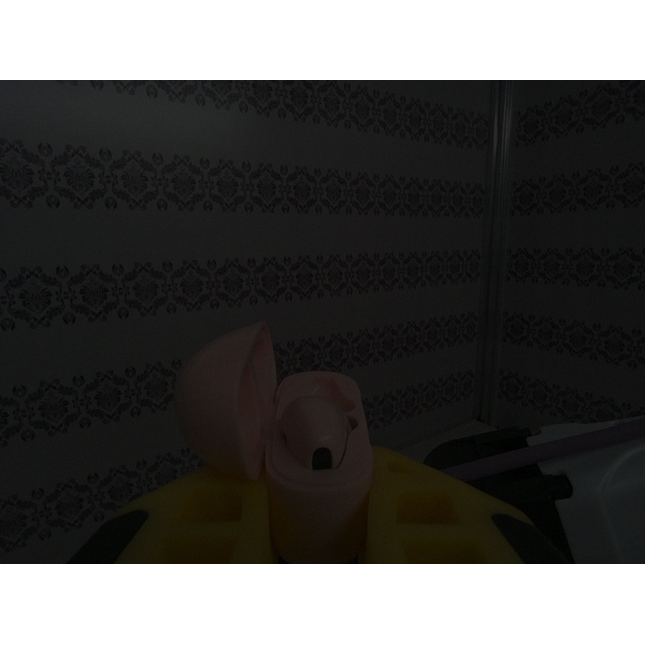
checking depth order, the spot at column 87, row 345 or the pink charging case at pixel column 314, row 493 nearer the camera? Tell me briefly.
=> It looks like the pink charging case at pixel column 314, row 493 is nearer.
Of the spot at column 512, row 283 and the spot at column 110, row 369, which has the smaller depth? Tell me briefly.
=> Going with the spot at column 110, row 369.
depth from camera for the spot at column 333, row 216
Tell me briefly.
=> 647 mm or so.
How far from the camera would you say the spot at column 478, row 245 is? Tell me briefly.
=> Roughly 847 mm.
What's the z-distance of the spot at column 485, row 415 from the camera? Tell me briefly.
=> It's roughly 911 mm from the lens.
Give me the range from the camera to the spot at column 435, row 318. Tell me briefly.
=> About 813 mm from the camera.
